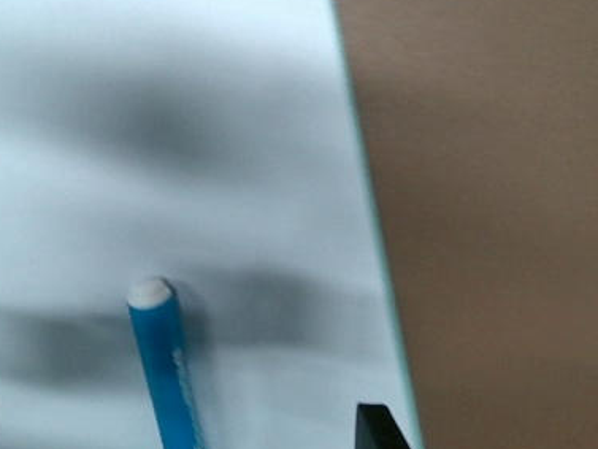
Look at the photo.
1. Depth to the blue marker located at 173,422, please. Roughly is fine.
221mm
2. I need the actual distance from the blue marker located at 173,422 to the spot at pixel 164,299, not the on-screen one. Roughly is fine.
47mm
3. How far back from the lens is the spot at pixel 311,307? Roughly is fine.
229mm
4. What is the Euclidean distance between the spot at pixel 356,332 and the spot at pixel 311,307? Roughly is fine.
20mm
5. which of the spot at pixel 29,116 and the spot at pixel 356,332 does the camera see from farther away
The spot at pixel 356,332
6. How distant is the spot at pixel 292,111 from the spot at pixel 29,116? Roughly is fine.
88mm
